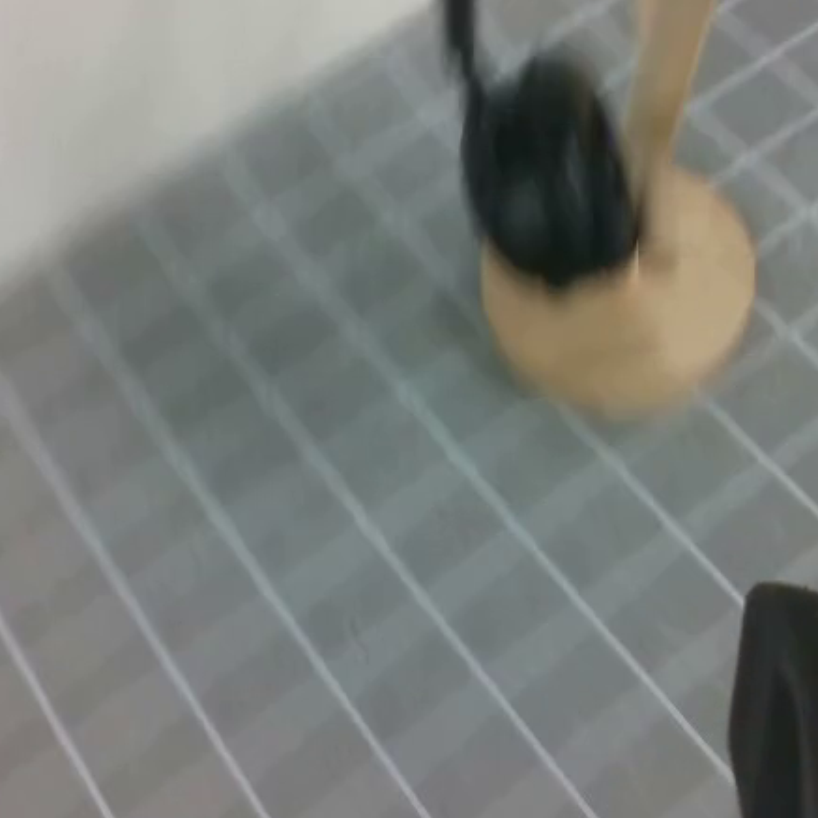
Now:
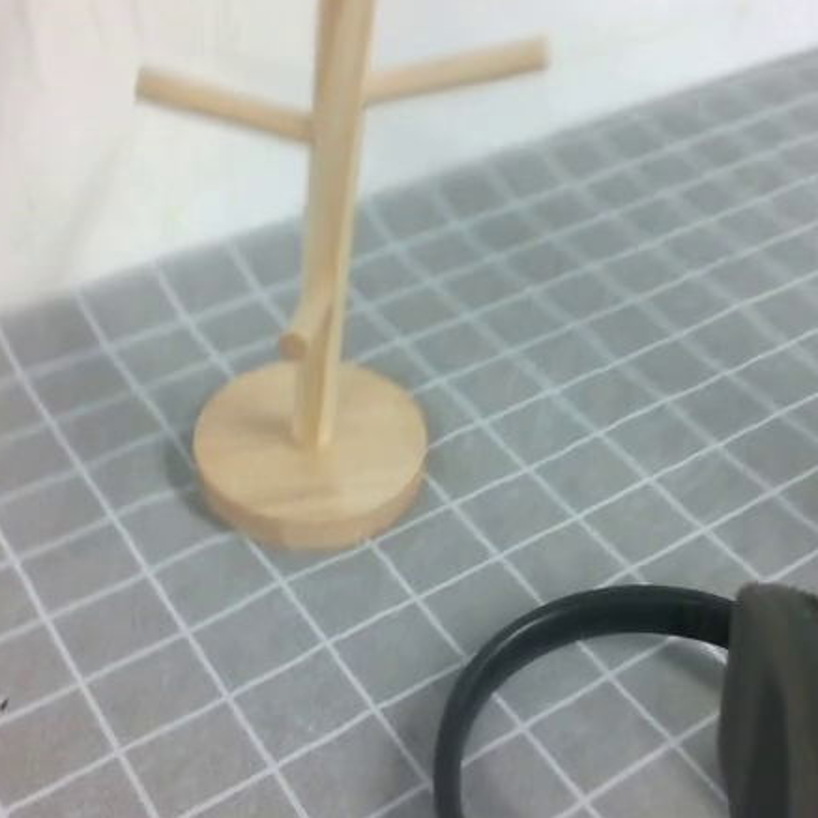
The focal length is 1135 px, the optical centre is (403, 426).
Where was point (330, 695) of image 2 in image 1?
[687, 588]
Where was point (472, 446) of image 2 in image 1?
[801, 248]
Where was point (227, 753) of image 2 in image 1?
[594, 667]
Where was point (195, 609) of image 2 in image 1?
[518, 495]
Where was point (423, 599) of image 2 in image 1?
[774, 460]
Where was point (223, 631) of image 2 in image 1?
[554, 520]
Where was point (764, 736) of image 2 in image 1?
on the gripper
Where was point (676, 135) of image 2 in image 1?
out of view
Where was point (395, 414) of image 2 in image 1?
[705, 227]
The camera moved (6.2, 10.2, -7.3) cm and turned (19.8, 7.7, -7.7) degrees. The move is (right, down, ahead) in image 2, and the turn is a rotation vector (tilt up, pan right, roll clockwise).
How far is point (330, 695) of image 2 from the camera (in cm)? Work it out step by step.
Match in image 1: (687, 588)
Lens distortion: small
Without the rotation = (687, 588) rotated by (-19.8, -7.7, 7.7) degrees = (498, 1049)
Disparity in y = 1049 - 695 = 354 px
Pixels from centre = 1049 - 426 = 623 px
Depth = (focal length × move down - pixels from centre × move ahead) / disparity = (1135 × 10.2 - 623 × (-7.3)) / 354 = (11577 - (-4547.9)) / 354 = 16124.9 / 354 = 45.6 cm
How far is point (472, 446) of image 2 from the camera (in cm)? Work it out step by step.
Match in image 1: (801, 248)
Lens distortion: small
Without the rotation = (801, 248) rotated by (-19.8, -7.7, 7.7) degrees = (633, 687)
Disparity in y = 687 - 446 = 241 px
Pixels from centre = 687 - 426 = 261 px
Depth = (focal length × move down - pixels from centre × move ahead) / disparity = (1135 × 10.2 - 261 × (-7.3)) / 241 = (11577 - (-1905.3)) / 241 = 13482.3 / 241 = 55.9 cm
